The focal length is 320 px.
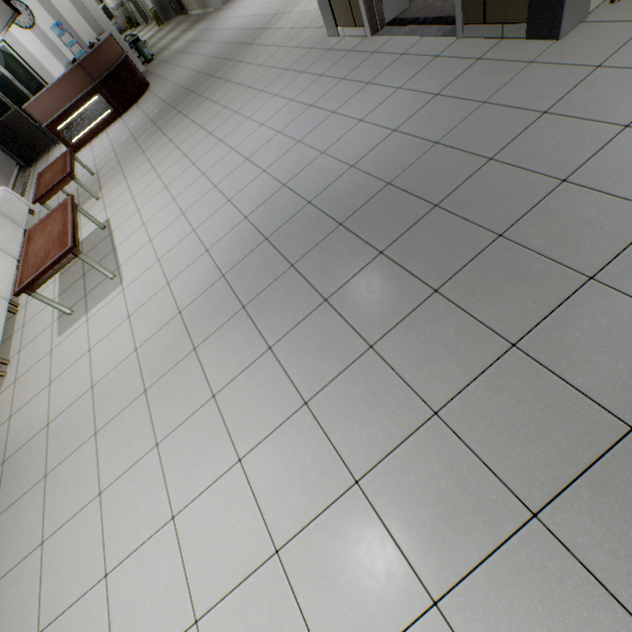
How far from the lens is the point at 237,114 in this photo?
469 centimetres

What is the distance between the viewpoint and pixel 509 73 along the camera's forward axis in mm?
2566

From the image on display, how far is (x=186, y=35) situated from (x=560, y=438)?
46.8 ft

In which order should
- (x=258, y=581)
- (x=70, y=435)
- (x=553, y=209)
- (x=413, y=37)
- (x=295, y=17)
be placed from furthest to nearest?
(x=295, y=17) → (x=413, y=37) → (x=70, y=435) → (x=553, y=209) → (x=258, y=581)

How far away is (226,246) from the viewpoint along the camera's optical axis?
301cm

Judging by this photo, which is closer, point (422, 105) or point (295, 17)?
point (422, 105)

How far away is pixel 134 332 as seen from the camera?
9.59 feet

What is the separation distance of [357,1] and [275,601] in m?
5.73

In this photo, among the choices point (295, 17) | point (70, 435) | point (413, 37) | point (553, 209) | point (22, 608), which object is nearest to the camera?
point (553, 209)

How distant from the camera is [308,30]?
529cm

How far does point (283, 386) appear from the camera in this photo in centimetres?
195

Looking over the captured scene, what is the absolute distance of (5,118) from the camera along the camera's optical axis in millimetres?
8906

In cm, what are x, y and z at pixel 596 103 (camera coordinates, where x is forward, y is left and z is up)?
(205, -182, 138)

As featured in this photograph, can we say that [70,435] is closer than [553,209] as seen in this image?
No

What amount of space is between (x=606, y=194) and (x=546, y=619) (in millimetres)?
1974

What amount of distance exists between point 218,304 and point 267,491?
150 cm

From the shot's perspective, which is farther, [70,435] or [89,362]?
[89,362]

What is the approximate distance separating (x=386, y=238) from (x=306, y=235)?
697 mm

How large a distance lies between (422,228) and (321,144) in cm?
174

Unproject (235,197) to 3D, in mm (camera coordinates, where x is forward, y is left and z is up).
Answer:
(3428, 873, 1291)

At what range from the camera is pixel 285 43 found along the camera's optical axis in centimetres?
543

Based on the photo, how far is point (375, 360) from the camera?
1784mm

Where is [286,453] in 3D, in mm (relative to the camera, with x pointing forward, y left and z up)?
(1726, 159, -752)
